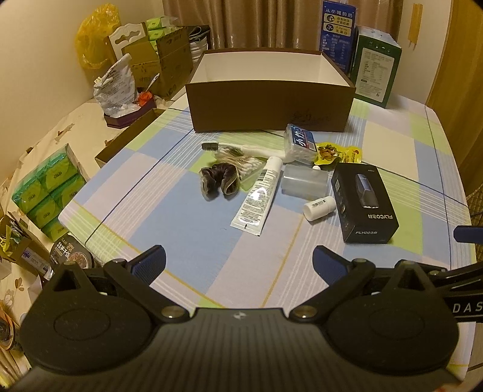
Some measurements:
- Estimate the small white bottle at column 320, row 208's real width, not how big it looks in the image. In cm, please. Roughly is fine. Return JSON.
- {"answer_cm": 3}
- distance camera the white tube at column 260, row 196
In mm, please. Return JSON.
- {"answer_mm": 334}
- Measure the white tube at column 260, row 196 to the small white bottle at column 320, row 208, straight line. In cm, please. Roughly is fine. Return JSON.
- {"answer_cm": 9}
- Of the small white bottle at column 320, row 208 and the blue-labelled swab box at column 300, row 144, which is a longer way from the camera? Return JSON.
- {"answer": "blue-labelled swab box"}
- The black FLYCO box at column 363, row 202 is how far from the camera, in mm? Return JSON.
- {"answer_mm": 282}
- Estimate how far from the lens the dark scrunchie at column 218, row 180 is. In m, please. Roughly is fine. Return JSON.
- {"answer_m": 0.36}
